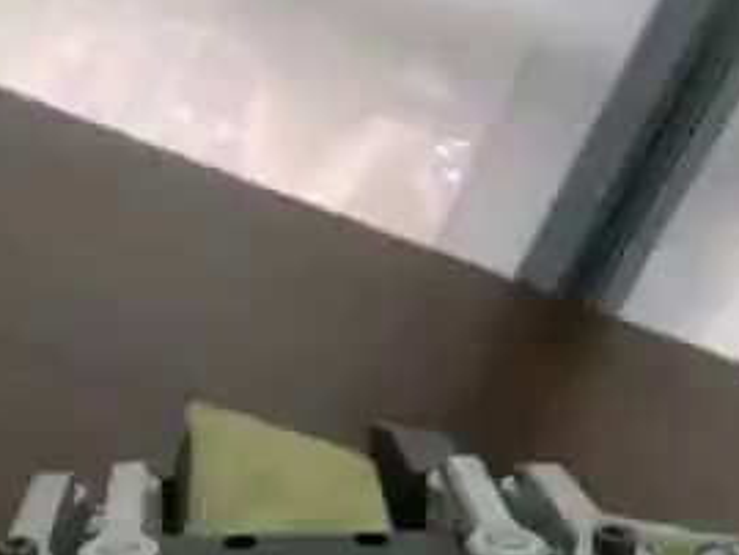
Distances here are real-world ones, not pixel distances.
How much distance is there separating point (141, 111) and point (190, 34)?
7.5cm

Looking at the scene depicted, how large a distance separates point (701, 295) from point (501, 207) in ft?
0.665

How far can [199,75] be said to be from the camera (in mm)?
707

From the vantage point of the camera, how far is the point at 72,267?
407 mm

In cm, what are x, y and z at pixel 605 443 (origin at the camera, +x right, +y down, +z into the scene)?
(11.4, 8.1, 47.2)

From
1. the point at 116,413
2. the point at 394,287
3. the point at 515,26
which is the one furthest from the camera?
the point at 515,26

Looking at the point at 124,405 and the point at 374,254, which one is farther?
the point at 374,254

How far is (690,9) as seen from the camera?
2.413 feet

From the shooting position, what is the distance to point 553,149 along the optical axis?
77.3cm

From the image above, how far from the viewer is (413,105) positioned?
743mm

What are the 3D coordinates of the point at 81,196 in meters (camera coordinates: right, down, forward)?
(-0.155, -0.043, 0.470)

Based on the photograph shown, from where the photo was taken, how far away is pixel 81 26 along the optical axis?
0.676m

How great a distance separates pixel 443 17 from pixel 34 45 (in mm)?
322

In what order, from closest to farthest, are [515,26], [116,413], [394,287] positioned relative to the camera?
[116,413]
[394,287]
[515,26]

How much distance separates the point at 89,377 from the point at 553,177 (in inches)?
20.74

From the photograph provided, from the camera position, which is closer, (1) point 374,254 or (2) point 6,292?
(2) point 6,292

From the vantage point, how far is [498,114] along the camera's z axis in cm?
75.3

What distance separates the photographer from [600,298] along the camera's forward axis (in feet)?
2.738

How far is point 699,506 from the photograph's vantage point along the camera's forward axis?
1.494 ft

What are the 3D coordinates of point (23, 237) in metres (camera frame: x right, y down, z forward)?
(-0.165, -0.019, 0.412)

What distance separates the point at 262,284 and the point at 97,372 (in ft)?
0.449

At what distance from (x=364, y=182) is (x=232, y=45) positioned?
0.525 ft

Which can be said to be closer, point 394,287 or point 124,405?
point 124,405
